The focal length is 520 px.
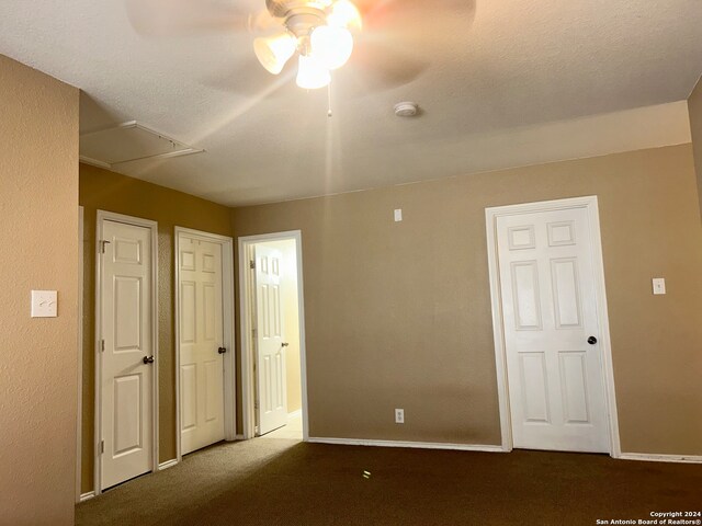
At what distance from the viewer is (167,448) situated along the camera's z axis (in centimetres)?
430

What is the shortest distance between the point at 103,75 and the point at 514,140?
8.56 feet

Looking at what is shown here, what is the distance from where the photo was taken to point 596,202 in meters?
4.13

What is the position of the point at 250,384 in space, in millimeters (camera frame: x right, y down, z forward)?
(-1004, 1212, 5234)

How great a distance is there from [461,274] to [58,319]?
313 centimetres

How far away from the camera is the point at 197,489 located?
12.0 feet

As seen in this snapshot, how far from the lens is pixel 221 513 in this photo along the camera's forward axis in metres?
3.21

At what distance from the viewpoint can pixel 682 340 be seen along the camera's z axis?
383 cm

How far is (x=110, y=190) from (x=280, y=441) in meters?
2.74

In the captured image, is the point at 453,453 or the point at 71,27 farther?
the point at 453,453

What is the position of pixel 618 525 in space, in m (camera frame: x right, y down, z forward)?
(1.42, 1.40, 2.78)

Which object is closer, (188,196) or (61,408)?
(61,408)

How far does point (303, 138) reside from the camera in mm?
3447

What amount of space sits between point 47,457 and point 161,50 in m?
1.83

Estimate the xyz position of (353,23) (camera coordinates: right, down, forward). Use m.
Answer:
(0.01, -0.84, 1.83)

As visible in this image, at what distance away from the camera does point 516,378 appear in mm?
4316

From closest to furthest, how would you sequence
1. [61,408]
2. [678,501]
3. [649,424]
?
1. [61,408]
2. [678,501]
3. [649,424]

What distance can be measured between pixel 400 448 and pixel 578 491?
1568 mm

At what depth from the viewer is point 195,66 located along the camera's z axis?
2.41 metres

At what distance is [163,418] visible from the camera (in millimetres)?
4309

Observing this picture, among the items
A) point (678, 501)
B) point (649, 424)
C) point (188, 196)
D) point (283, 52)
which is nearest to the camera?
point (283, 52)

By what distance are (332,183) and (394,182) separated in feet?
1.81

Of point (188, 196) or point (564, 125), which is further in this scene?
point (188, 196)
